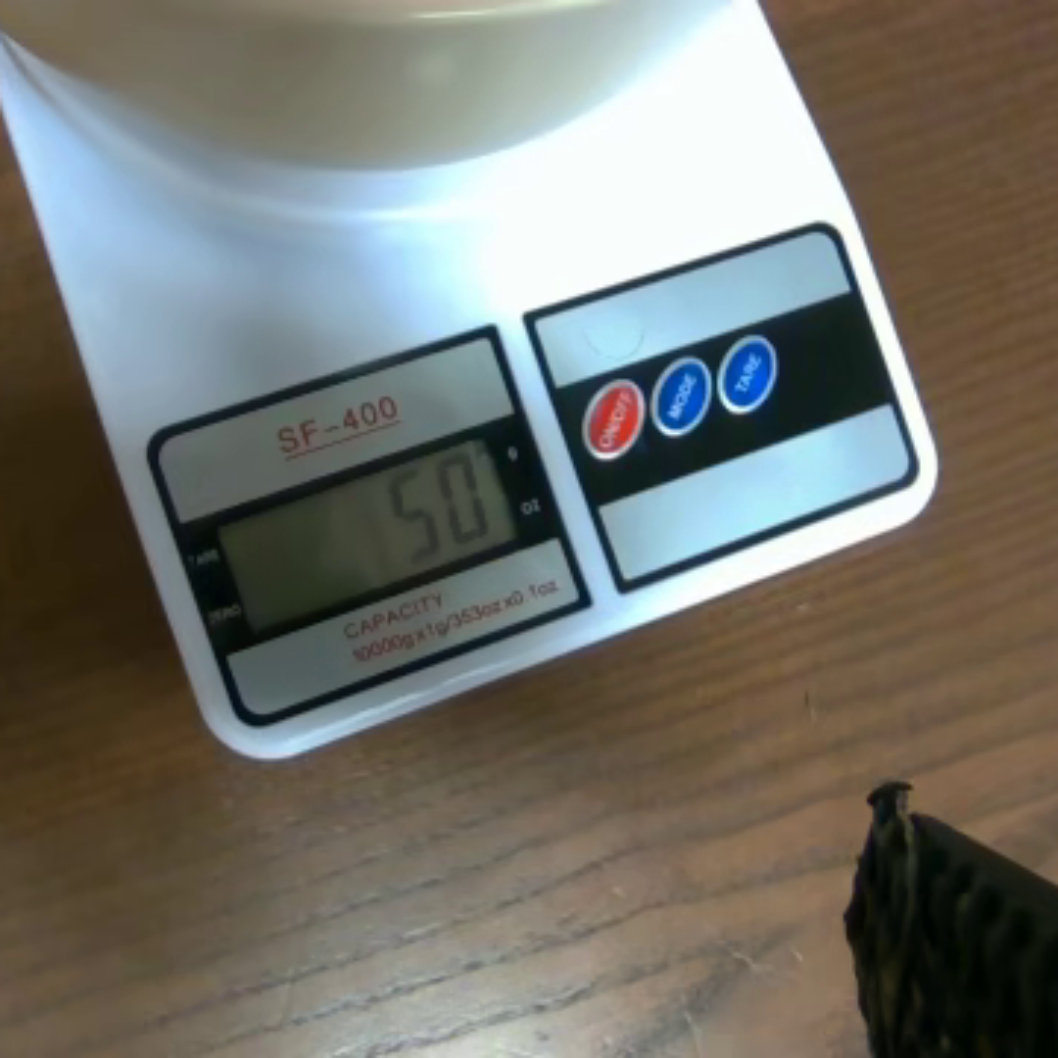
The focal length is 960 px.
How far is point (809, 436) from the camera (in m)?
0.183
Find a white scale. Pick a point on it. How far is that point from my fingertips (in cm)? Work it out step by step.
Where the fingertips would meet: at (400, 868), depth ≈ 9.5 cm
White scale: at (504, 383), depth ≈ 17.5 cm
Forward = object depth - fingertip depth = 17.5 - 9.5 = 8.0 cm
Right of the fingertips ≈ 1.8 cm
Down from the fingertips ≈ -6.1 cm
Total distance = √(forward² + right² + down²) = √(8.0² + 1.8² + (-6.1)²) = 10.2 cm
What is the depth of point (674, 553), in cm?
18.0
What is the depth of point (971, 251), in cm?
21.3
